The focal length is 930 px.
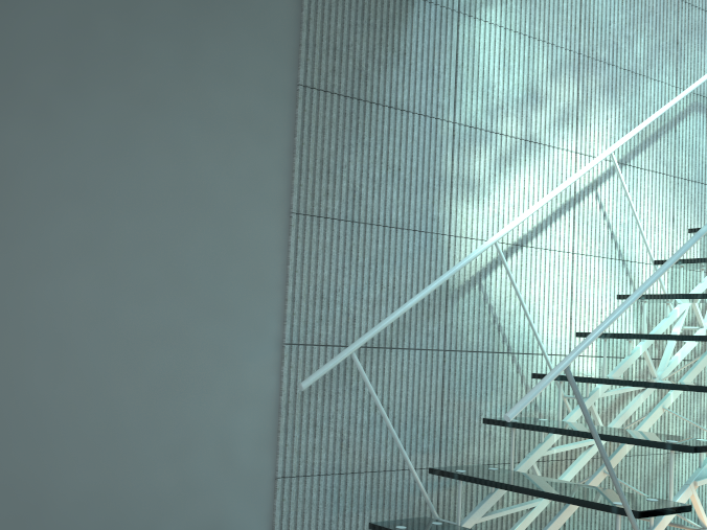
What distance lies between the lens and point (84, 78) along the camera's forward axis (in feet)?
8.27

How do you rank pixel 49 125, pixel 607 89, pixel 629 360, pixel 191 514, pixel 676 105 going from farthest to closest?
pixel 676 105 > pixel 607 89 > pixel 629 360 > pixel 191 514 > pixel 49 125

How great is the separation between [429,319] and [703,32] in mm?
2113

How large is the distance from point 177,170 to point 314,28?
26.6 inches

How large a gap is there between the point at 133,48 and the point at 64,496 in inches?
48.1

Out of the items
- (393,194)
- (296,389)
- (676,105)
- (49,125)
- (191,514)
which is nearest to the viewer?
(49,125)

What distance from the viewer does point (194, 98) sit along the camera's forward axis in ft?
8.88

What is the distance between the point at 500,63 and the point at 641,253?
3.53 ft

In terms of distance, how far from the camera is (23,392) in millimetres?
2398

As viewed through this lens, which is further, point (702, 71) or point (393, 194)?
point (702, 71)

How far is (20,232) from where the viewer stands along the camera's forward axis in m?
2.41

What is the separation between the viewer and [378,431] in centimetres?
303

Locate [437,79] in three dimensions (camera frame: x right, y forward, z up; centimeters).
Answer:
(30, 325, 65)

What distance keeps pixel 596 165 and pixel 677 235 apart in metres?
0.60

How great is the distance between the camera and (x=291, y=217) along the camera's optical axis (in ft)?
9.43

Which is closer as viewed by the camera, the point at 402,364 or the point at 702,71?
the point at 402,364

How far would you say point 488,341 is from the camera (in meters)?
3.35

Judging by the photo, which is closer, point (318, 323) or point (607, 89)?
point (318, 323)

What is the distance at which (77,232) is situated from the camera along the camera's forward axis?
2494 mm

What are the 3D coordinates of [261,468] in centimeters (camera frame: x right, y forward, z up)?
(-27, 279, -61)

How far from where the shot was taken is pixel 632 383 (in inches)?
117

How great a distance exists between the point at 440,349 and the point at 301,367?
0.57 m

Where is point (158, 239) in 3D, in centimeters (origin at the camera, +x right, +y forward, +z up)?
(-55, 263, 7)
